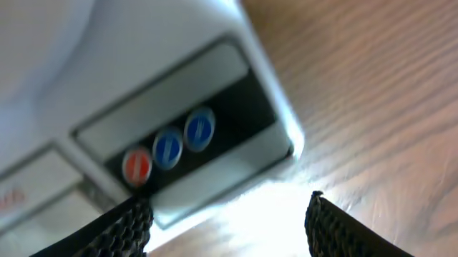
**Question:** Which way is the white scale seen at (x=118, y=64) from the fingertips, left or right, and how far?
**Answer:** left by 0.036 m

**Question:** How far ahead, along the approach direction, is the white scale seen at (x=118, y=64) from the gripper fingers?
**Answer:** 0.007 m

